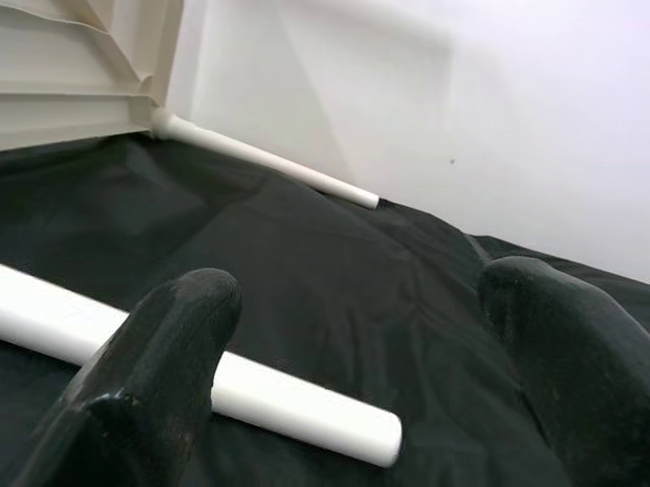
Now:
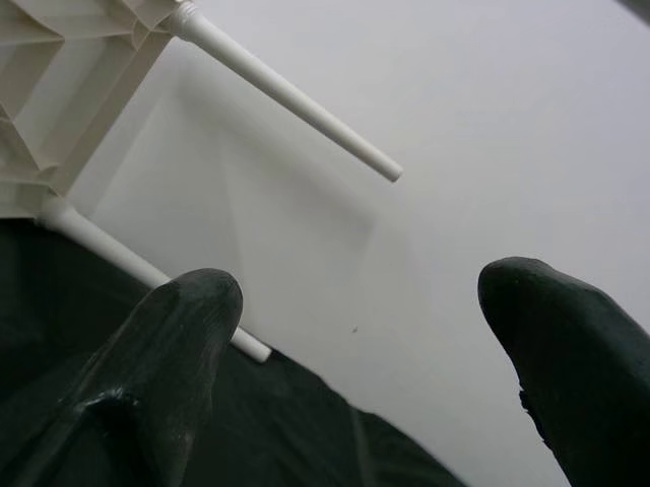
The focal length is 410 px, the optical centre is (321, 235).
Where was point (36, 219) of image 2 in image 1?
[151, 132]
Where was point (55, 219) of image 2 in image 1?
[164, 129]
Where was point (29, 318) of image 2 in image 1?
[185, 191]
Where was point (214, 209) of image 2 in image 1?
[292, 82]
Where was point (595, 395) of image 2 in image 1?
on the gripper
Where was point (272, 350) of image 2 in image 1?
[379, 198]
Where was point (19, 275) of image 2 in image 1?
[162, 168]
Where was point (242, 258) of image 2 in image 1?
[330, 122]
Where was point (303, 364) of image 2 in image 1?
[411, 205]
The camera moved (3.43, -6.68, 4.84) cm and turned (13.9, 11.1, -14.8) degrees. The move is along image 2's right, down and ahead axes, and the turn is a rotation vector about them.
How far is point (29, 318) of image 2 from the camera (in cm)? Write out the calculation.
Match in image 1: (185, 191)
Lens distortion: small
Without the rotation = (185, 191) rotated by (-13.9, -11.1, 14.8) degrees = (96, 244)
Shift in y = 244 - 318 = -74 px
Pixels from centre = 244 - 235 = 9 px
Depth = (focal length × move down - pixels from centre × move ahead) / shift = (410 × (-6.68) - 9 × 4.84) / (-74) = (-2738.8 - 43.56) / (-74) = -2782.36 / (-74) = 37.6 cm
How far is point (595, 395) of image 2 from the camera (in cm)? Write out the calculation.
Match in image 1: it moves with the camera, so can't triangulate
Estimated depth ≈ 6.5 cm
